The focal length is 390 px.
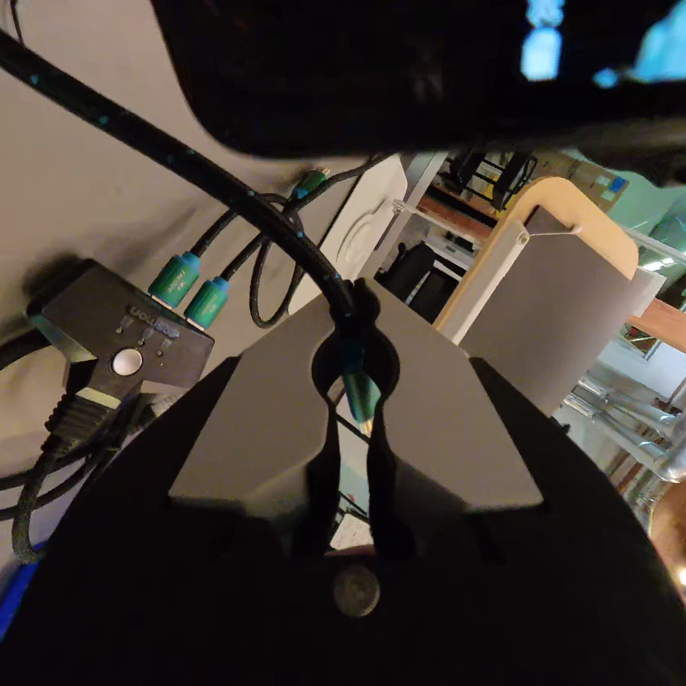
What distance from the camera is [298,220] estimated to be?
33.2 centimetres

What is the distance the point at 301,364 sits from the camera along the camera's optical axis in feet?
0.307

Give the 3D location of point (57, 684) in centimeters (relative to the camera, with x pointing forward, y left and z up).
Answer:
(4.5, 3.0, -3.6)

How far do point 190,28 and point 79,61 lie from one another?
14.2cm

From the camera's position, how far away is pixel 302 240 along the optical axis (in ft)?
0.312

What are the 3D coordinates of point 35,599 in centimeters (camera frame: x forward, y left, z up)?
(5.5, 4.0, -3.4)

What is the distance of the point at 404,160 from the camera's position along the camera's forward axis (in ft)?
1.615

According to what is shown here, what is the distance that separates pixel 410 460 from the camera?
2.82 inches

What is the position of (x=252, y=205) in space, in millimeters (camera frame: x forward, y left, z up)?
(88, 20, 31)

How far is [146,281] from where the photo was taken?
251mm

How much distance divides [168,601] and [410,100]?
0.239ft

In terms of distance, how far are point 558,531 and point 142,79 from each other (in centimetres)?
22.7

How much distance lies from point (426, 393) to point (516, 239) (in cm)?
35.1

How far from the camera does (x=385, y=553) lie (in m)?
0.168

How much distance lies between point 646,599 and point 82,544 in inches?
3.14

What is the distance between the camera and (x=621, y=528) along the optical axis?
0.200ft

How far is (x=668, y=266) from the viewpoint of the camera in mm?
3736

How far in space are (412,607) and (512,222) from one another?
40.6 cm
